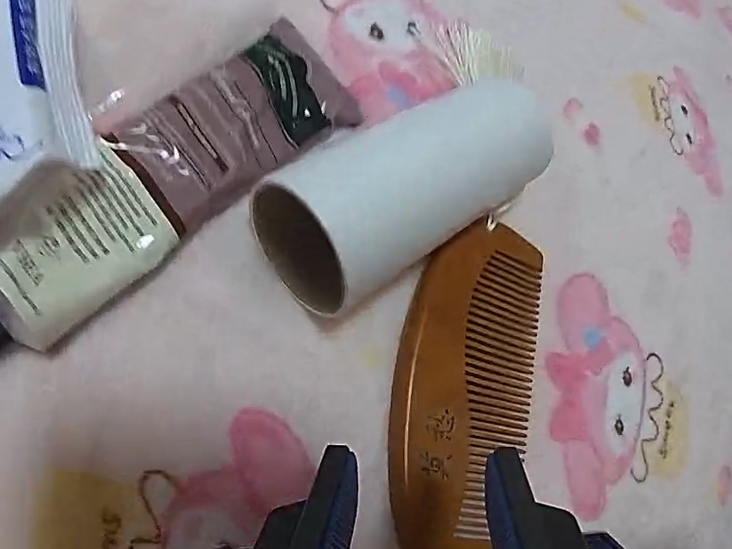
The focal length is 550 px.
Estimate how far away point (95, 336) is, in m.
0.122
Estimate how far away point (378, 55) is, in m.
0.183
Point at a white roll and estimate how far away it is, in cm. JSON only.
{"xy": [368, 203], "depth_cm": 13.2}
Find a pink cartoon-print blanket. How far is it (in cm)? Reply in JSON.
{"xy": [729, 211], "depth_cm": 30.9}
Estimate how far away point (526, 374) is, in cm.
18.8
